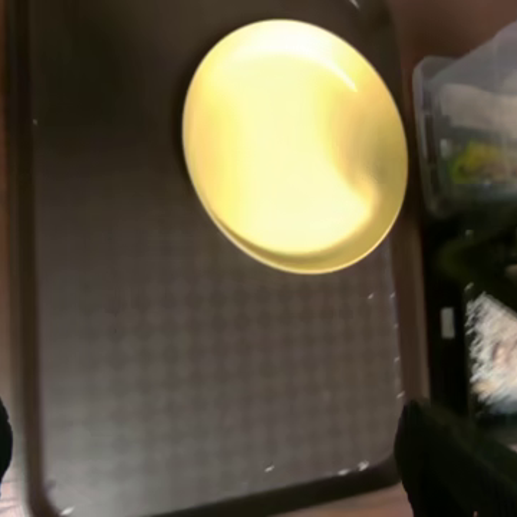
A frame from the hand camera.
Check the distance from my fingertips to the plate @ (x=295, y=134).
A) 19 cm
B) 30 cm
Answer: B
